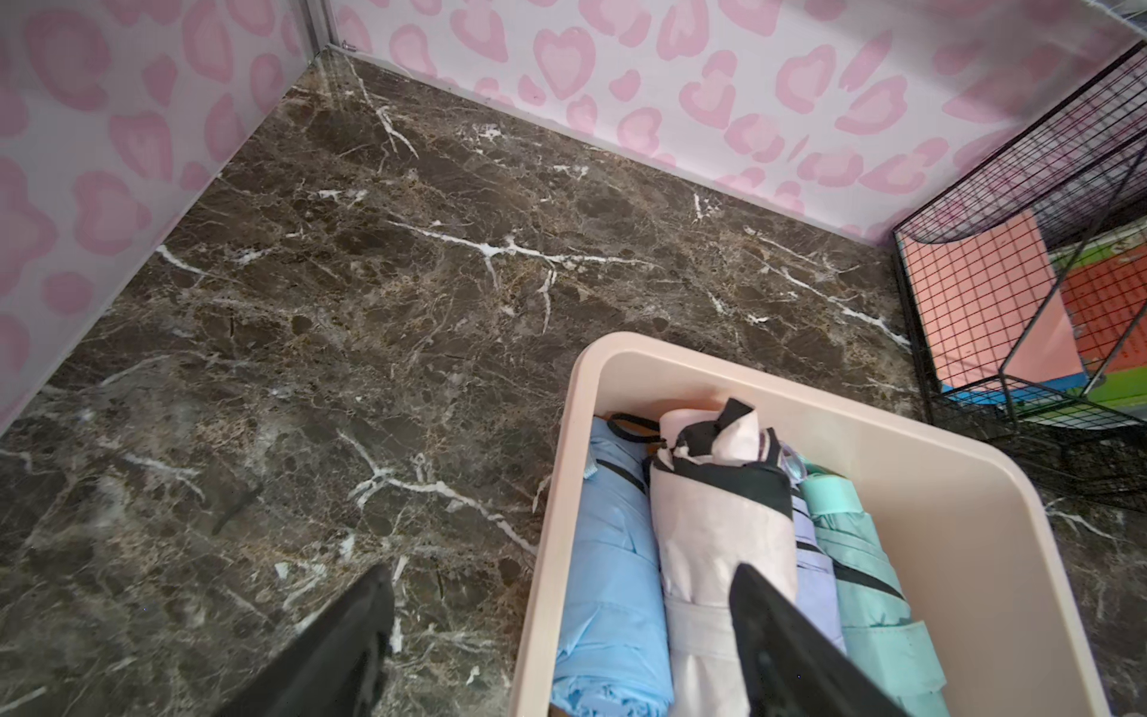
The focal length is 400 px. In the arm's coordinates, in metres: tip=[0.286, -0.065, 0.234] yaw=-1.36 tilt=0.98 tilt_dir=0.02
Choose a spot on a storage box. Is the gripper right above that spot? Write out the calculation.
Storage box: at (931, 462)
Where the gripper would land: (475, 585)
Offset right in the picture ≈ 0.277 m
Offset up in the picture ≈ 0.066 m
Picture right, in the arm's axes = (cos(yaw), sin(yaw)) = (cos(-1.36), sin(-1.36)) = (0.209, -0.978)
Picture up, in the arm's axes = (-sin(yaw), cos(yaw)) = (0.978, 0.209)
Move = offset right × picture right + offset up × picture up = 0.277 × (0.209, -0.978) + 0.066 × (0.978, 0.209) = (0.122, -0.257) m
New position = tip + move = (0.286, -0.065) + (0.122, -0.257) = (0.408, -0.322) m
Distance to move = √(0.122² + (-0.257)²) = 0.284 m
Lined up (within 0.02 m)? 0.284 ≥ 0.02, so no
